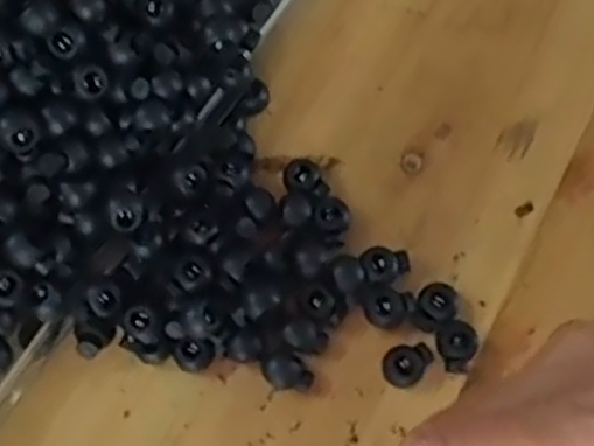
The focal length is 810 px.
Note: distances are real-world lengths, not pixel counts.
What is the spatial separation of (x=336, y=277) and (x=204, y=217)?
0.057m

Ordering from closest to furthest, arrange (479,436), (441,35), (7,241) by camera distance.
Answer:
(479,436)
(7,241)
(441,35)

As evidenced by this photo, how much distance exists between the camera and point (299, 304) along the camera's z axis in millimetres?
315

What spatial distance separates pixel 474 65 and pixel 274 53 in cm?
8.6

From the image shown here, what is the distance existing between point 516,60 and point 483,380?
0.452ft

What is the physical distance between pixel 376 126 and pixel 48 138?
0.136m

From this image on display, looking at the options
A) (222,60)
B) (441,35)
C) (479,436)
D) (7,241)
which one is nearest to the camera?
(479,436)

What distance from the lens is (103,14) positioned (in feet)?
0.984

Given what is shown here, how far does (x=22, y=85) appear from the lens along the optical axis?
0.961 feet

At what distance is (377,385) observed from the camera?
0.315 metres

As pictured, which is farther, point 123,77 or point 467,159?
point 467,159

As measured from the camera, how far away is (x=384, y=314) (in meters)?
0.314

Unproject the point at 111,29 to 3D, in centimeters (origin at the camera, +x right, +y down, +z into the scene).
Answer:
(-6.9, -7.2, 30.0)

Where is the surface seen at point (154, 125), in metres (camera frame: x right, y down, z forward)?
(-0.055, -0.037, 0.310)

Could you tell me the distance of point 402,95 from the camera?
352 millimetres

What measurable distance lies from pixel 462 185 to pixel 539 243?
0.039 m

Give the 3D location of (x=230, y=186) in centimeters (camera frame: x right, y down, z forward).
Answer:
(-2.6, -1.5, 32.2)

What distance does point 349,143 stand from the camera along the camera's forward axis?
347 mm

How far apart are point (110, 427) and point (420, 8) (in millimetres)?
221

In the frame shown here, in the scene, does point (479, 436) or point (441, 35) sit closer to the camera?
point (479, 436)

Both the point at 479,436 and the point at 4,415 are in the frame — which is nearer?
the point at 479,436

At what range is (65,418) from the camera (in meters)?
0.316

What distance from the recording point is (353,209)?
0.339 m
